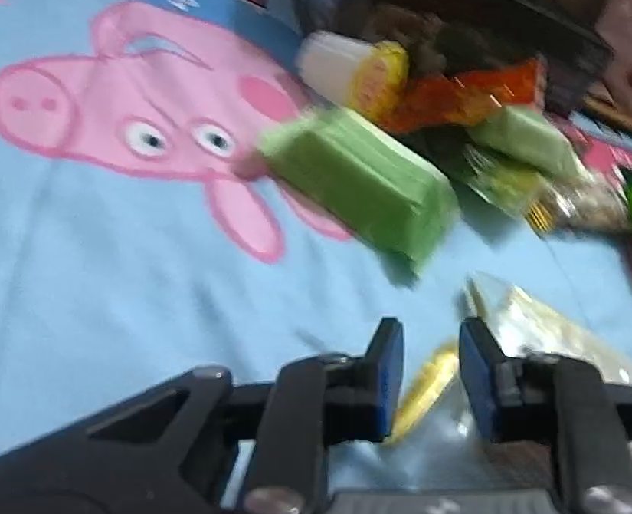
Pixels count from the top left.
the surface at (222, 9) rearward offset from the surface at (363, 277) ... 4.4 inches
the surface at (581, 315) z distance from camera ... 9.7 inches
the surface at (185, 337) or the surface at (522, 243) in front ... the surface at (185, 337)
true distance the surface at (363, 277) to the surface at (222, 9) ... 8.1 inches
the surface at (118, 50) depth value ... 9.7 inches
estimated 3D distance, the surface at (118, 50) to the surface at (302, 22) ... 5.7 inches
